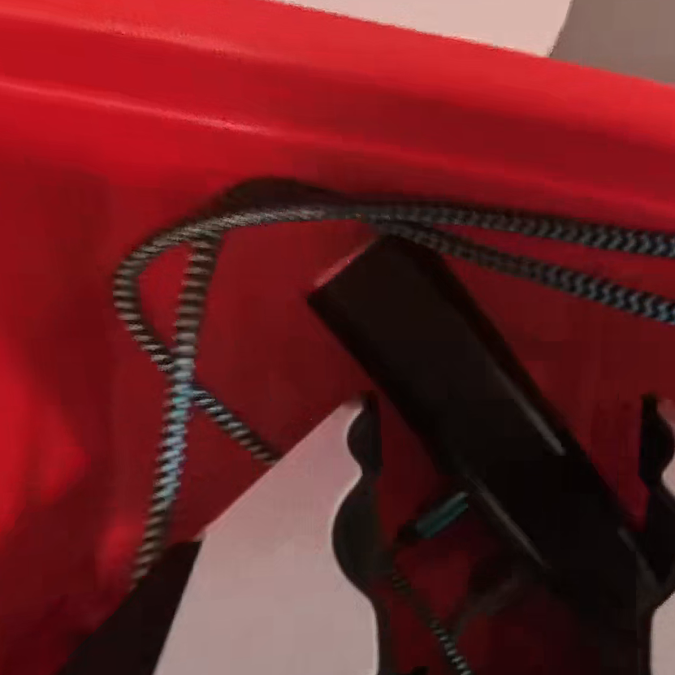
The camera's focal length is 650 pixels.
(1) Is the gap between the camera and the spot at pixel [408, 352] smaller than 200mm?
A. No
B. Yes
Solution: B
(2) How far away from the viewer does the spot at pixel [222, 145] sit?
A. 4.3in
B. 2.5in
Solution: A
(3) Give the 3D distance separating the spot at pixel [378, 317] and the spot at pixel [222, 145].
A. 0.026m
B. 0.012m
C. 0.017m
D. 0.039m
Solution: D
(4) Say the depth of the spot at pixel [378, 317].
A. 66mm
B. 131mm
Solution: B
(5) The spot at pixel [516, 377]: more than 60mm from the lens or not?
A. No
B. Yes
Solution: B
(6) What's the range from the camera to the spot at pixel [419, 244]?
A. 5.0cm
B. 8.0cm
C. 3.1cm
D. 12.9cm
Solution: D
